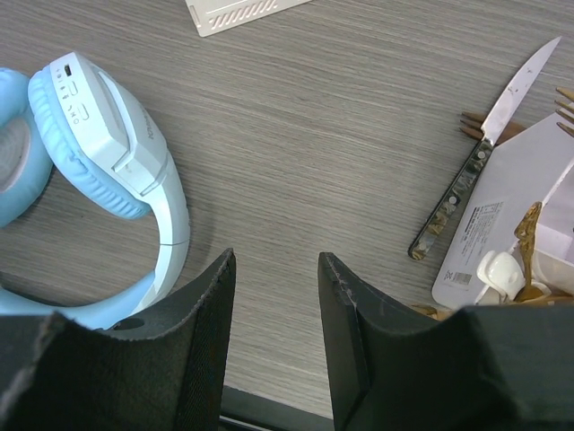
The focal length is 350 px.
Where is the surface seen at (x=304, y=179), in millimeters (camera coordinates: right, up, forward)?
(14, 32, 297)

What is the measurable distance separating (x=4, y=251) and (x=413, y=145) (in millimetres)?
356

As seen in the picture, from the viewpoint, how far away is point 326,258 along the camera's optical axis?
5.41 inches

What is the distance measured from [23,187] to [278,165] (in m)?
0.202

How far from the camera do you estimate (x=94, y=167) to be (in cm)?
21.1

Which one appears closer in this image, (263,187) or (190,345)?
(190,345)

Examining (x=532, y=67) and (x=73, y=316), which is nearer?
(x=73, y=316)

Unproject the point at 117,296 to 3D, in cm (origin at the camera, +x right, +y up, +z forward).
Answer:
(-12.5, -5.8, 25.6)

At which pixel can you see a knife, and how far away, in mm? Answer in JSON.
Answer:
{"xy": [474, 170], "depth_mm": 289}

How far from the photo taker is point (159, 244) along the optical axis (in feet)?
0.954

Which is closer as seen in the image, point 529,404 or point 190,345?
point 529,404

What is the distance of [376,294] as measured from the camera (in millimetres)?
97

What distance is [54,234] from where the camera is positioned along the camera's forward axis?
0.959 feet

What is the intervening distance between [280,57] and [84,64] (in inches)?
6.10

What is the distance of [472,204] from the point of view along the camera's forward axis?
283 millimetres

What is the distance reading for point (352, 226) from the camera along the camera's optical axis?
29.2cm

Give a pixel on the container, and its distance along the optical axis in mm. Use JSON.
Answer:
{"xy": [526, 192], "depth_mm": 214}

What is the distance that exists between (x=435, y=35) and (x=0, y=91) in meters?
0.340

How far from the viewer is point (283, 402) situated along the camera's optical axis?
0.909 ft
